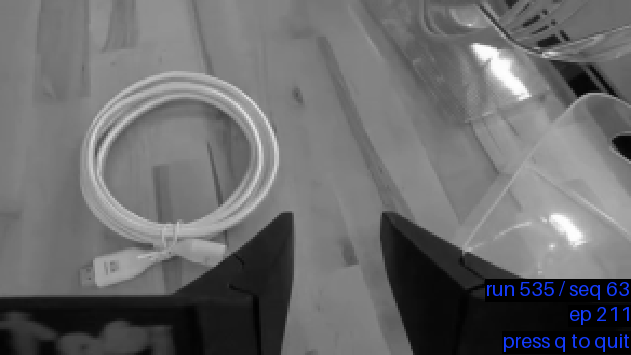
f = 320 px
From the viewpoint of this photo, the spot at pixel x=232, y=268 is 6.9 centimetres away.
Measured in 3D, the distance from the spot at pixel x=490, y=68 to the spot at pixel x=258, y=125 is 24.5 centimetres.
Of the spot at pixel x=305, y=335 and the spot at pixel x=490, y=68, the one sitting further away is the spot at pixel x=490, y=68.
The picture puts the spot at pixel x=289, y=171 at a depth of 25.6 centimetres.
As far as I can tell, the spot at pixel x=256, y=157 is 24.1 centimetres from the camera.
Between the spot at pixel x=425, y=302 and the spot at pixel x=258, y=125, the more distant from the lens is the spot at pixel x=258, y=125.
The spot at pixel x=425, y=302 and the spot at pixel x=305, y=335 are 15.1 centimetres apart.
